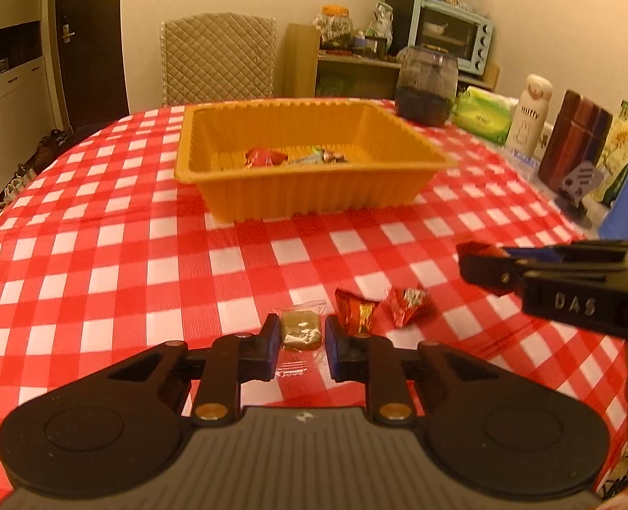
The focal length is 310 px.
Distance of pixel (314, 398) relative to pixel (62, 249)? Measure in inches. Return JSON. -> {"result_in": 10.7}
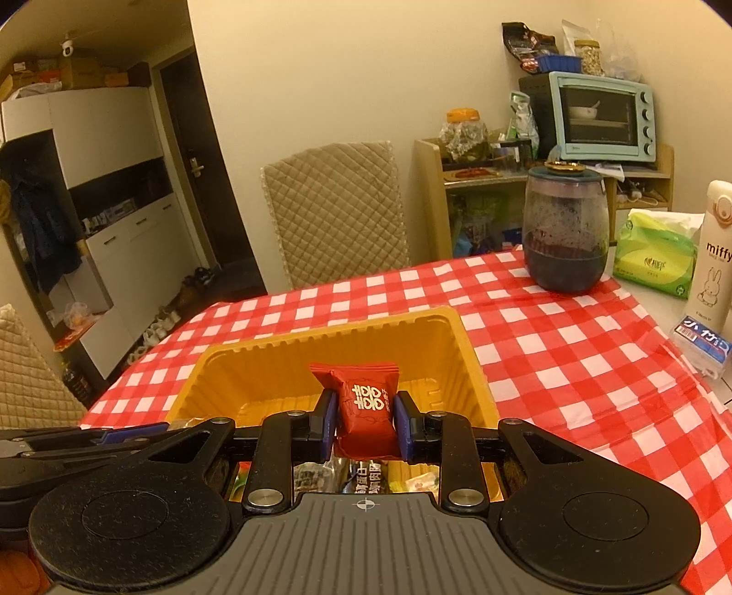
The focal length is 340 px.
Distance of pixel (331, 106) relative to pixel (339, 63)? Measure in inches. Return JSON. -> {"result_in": 7.1}
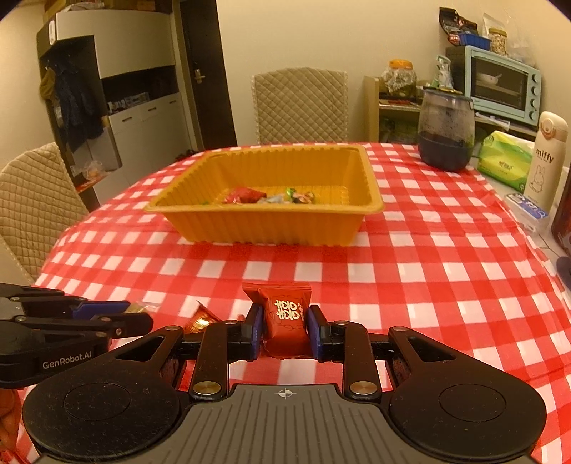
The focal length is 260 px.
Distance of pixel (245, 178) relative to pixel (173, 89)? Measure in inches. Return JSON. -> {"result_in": 119.5}
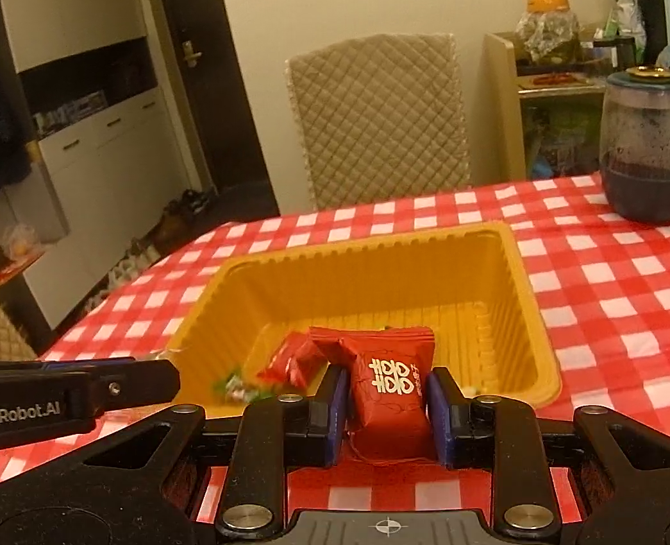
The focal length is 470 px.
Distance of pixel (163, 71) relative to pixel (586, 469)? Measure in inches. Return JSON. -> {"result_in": 133.9}
